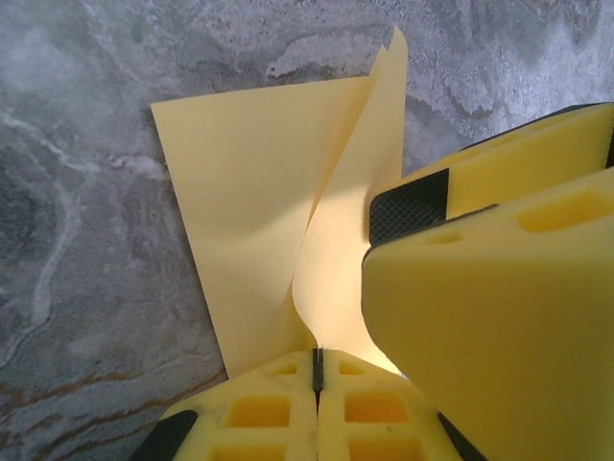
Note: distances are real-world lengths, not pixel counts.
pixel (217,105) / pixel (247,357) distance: 0.054 metres
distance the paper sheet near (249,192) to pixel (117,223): 0.027 metres
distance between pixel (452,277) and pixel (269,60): 0.062 metres
